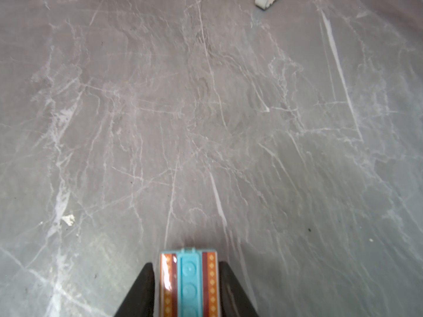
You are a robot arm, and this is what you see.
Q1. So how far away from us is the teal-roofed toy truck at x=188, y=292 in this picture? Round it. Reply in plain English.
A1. It's roughly 8 cm from the lens.

